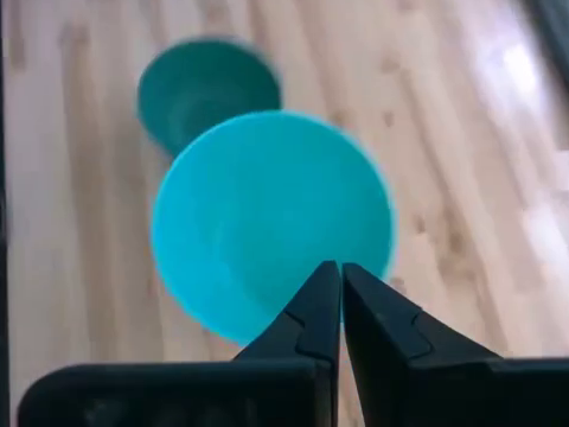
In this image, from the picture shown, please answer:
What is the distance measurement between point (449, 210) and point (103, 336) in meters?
0.407

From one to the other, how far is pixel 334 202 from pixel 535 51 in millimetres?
485

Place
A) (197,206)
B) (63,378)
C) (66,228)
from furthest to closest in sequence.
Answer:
(66,228), (197,206), (63,378)

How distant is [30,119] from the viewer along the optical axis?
454 millimetres

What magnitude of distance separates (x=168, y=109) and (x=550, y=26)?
1.836ft

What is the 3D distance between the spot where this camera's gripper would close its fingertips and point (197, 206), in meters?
0.177

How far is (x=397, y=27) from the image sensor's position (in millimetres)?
533

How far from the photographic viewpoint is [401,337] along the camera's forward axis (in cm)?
6.5

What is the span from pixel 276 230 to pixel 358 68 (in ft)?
1.037

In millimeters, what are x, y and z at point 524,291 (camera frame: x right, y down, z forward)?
(286, 93, 440)

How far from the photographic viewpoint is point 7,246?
41.5cm

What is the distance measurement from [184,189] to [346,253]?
0.120m

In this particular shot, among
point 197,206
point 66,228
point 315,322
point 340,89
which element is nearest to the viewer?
point 315,322

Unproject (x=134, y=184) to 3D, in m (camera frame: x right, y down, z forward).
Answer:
(-0.165, -0.032, 0.442)

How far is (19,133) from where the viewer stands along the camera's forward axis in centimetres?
44.9

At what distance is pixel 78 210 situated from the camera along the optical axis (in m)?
0.430

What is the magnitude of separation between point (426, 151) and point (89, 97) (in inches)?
16.23

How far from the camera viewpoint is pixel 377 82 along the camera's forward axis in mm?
505

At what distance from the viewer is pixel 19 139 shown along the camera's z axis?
1.466 feet

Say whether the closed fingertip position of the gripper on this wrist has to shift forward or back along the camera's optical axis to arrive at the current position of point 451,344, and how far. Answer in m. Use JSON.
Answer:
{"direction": "back", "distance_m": 0.047}

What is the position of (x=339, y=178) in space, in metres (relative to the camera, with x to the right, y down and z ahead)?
(0.039, -0.025, 0.271)

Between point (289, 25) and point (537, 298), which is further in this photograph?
point (289, 25)

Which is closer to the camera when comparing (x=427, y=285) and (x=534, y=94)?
(x=427, y=285)

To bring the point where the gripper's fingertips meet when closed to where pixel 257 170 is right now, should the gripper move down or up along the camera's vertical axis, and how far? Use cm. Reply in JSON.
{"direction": "up", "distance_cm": 4.9}

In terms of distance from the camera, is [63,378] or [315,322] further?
[315,322]

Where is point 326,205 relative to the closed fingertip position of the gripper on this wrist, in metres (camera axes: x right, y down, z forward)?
(0.013, -0.024, 0.174)

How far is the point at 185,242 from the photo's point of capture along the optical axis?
26.0 centimetres
